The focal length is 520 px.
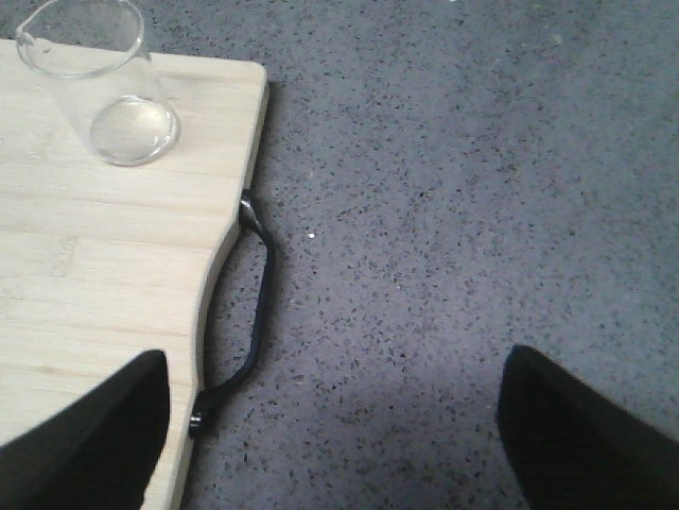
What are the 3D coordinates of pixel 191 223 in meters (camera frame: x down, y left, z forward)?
(-0.009, 0.069, 0.236)

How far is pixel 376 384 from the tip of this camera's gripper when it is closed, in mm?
108

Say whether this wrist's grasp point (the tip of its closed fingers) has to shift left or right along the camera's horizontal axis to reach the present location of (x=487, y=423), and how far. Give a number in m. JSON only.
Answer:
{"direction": "right", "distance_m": 0.059}

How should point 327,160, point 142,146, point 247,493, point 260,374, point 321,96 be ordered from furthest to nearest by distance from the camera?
point 321,96
point 327,160
point 142,146
point 260,374
point 247,493

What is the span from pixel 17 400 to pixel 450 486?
168 mm

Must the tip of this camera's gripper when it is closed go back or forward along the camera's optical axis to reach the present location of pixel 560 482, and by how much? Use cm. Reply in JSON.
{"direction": "back", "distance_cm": 2.5}

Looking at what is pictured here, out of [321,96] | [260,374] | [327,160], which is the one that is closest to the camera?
[260,374]

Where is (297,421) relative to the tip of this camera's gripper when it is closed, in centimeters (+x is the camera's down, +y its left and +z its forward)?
(4.1, 1.9, 9.6)

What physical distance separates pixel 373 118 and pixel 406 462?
18.0cm

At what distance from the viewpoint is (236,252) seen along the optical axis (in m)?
0.249

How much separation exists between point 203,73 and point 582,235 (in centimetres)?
21.4

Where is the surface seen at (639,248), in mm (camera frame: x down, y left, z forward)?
(2, -146, 259)

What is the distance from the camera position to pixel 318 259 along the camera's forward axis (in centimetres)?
24.9

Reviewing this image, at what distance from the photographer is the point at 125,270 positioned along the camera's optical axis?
0.224 metres

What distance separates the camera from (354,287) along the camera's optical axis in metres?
0.243

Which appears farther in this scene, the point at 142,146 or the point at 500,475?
the point at 142,146

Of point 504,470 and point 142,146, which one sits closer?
point 504,470

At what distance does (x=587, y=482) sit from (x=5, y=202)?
0.253 metres

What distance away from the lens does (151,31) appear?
323 mm

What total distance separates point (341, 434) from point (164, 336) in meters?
0.081

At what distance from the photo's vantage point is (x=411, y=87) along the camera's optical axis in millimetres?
307

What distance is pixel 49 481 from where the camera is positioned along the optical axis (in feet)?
0.226

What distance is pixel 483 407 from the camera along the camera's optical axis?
0.218 metres

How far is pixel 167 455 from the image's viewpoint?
0.617ft

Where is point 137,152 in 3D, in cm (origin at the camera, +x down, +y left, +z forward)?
(-4.4, 9.9, 25.0)

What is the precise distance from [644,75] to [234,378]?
0.295 m
